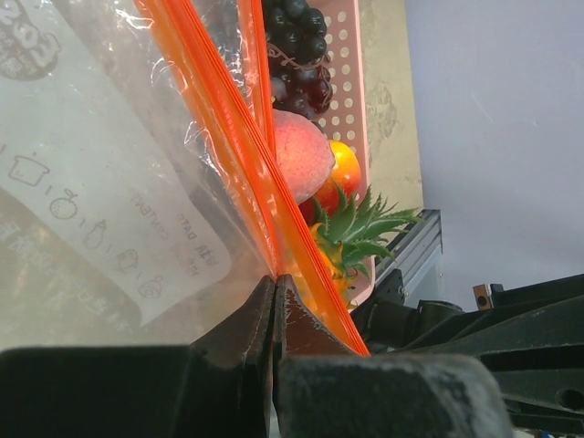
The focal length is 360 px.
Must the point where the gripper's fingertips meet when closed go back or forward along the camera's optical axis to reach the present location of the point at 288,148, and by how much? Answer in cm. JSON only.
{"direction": "forward", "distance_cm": 7.0}

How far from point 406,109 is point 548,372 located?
51.1 centimetres

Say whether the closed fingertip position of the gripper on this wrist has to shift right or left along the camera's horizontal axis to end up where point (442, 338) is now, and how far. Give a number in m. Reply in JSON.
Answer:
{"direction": "right", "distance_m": 0.089}

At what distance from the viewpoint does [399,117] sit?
22.36 inches

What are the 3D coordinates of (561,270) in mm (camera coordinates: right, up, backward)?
(463, -85, -613)

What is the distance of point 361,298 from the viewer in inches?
13.83

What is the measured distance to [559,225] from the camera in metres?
0.586

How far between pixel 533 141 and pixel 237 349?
0.638 metres

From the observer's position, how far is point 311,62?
0.299 m

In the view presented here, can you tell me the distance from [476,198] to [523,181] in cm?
8.2

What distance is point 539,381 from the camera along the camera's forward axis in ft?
0.487

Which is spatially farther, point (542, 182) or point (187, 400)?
point (542, 182)

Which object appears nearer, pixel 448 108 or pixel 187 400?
pixel 187 400

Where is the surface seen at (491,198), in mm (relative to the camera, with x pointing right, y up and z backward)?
(351, 43, -636)

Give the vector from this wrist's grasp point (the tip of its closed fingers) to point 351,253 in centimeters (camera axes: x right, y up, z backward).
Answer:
(4.9, 0.2, -11.3)

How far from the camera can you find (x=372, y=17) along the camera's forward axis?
482mm

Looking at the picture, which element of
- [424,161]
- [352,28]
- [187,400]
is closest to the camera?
[187,400]

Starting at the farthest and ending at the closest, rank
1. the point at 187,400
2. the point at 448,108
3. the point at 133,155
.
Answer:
the point at 448,108 > the point at 133,155 > the point at 187,400

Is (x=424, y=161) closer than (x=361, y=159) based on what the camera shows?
No

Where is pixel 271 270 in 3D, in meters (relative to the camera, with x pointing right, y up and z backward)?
(-0.010, -0.018, -0.136)

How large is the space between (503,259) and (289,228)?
26.50 inches

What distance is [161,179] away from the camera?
0.458 feet

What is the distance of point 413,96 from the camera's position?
0.640 meters

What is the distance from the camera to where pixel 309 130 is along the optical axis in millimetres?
231

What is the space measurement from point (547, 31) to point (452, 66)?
131mm

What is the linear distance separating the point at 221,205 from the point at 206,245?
0.057 feet

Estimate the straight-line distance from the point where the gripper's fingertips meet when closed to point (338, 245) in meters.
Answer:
0.100
